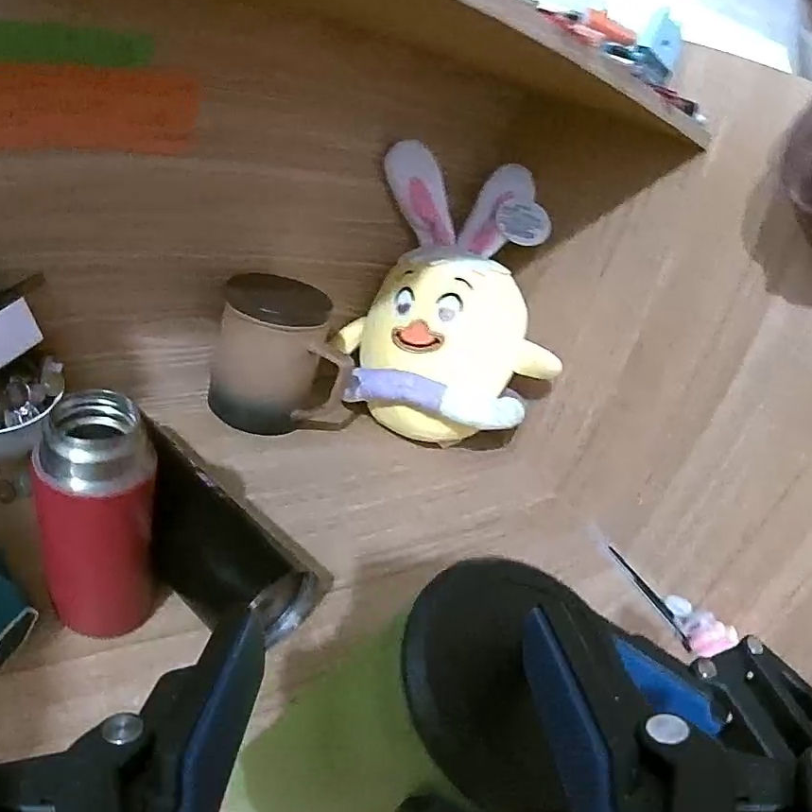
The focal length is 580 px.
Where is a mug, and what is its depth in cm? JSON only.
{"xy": [272, 338], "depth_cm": 43.2}
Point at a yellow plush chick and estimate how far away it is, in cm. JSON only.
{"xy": [440, 343], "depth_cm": 48.6}
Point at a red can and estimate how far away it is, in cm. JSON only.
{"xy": [94, 458], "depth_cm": 22.2}
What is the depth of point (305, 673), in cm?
31.3
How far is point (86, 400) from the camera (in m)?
0.238
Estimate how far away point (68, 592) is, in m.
0.257
